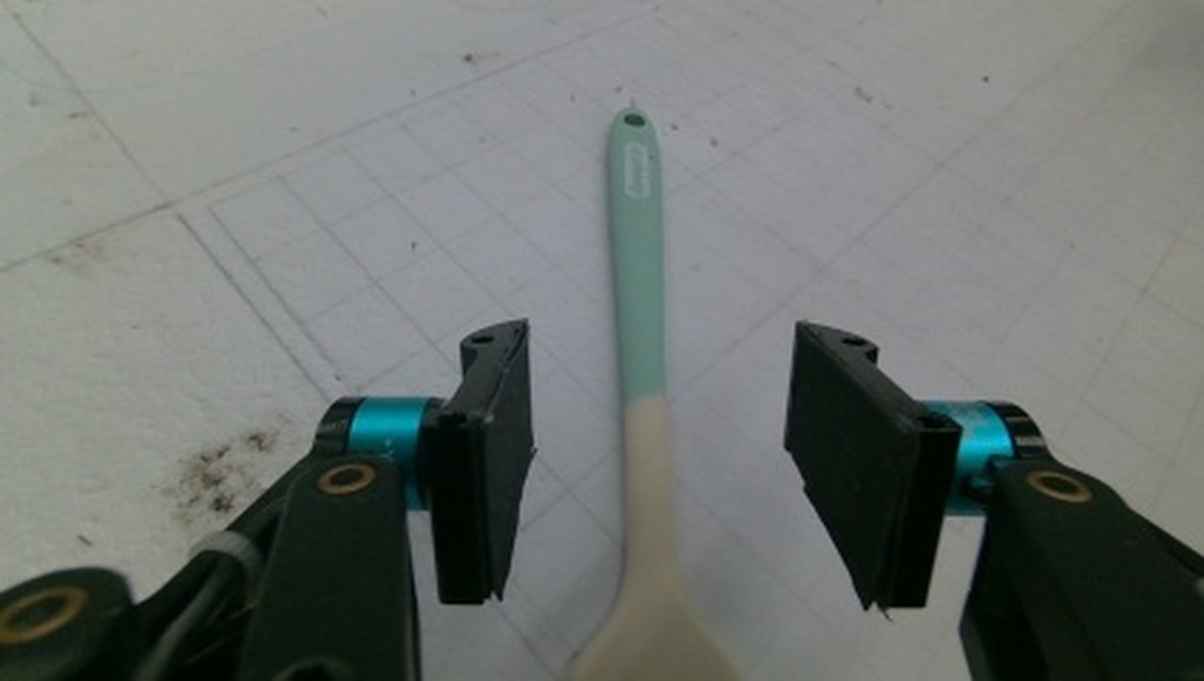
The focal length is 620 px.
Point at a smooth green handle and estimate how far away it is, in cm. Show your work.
Pixel: (634, 148)
Edge pixels: (614, 257), (662, 255)
Span in the image = √((662 - 614)² + (257 - 255)²) = 48 px
True span ≈ 1.4 cm
Distance from the camera = focal length · true span / span in the image = 620 · 1.4 / 48 = 18.1 cm
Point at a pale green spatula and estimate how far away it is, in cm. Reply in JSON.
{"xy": [648, 645], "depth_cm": 11.4}
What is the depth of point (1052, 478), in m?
0.07
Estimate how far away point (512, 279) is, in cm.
16.0
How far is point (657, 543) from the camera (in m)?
0.12
